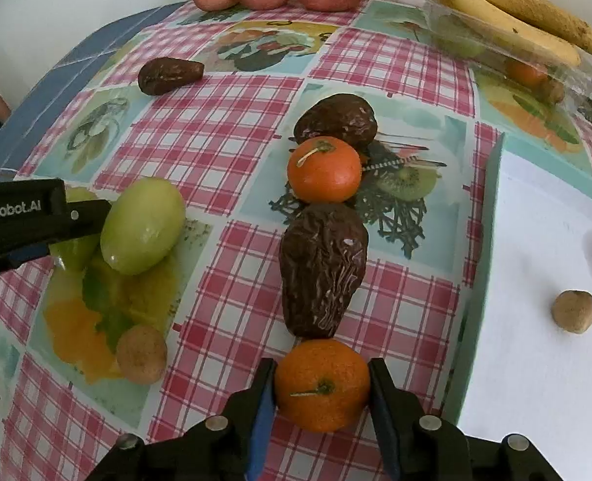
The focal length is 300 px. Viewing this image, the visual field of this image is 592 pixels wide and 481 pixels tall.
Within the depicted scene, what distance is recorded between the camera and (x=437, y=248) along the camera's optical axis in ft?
0.457

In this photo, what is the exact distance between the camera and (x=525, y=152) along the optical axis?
0.134 metres

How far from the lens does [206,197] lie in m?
0.166

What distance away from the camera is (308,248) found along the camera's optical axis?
0.374 ft

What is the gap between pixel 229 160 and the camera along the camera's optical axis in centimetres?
17.6

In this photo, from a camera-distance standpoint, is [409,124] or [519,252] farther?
[409,124]

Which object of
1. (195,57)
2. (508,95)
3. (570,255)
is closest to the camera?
(570,255)

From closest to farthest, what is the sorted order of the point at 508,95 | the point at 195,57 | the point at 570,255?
the point at 570,255, the point at 508,95, the point at 195,57

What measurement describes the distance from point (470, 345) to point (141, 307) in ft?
0.509

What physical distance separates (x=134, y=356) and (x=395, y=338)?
11.6cm

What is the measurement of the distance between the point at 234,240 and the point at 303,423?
9.4 cm

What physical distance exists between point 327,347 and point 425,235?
0.080 m

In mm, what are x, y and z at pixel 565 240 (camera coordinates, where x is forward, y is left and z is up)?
(130, -165, 9)

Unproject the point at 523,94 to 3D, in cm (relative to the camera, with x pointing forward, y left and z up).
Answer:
(19.5, -20.1, 14.8)

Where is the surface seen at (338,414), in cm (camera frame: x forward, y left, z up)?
(9.1, -1.4, -6.0)

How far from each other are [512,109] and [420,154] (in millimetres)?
114

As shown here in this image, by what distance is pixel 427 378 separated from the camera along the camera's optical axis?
0.113 m

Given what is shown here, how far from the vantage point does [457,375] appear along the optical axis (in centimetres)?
9.9

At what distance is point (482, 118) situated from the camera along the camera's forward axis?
0.568 feet

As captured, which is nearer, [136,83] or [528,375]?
[528,375]

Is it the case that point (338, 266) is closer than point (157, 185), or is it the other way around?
point (338, 266)

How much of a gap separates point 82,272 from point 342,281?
0.159 m

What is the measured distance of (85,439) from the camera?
0.356ft
